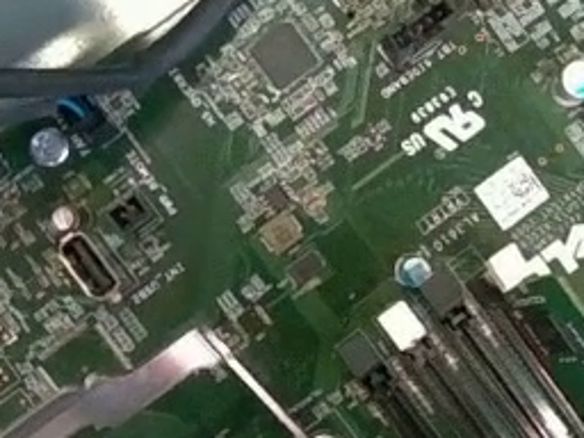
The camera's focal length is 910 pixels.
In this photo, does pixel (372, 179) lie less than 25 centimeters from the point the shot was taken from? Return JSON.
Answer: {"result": true}
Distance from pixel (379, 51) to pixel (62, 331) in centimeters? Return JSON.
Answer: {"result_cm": 9.0}
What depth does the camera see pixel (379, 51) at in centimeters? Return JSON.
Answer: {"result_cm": 19.8}
